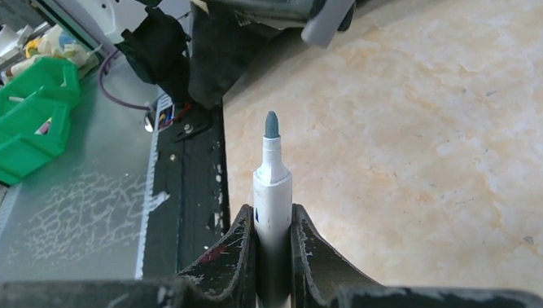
Q: Tell me if point (146, 238) is nearer to the camera than 90 cm.
A: Yes.
Q: What's the distance to point (76, 56) from the camera position? Answer in a sentence.
A: The depth is 84 cm.
Q: What is the distance between the camera and point (54, 274)? Tell me briefly.
A: Estimated at 51 cm.
